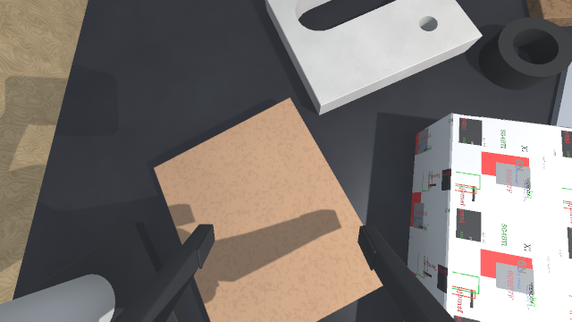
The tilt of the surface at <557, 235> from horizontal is 0°.
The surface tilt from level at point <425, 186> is 90°.
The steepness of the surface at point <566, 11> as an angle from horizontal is 0°.
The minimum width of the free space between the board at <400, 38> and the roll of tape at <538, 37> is 1.2 cm.
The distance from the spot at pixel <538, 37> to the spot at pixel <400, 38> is 11.0 cm.
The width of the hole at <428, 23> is 1.5 cm.
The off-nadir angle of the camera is 12°.
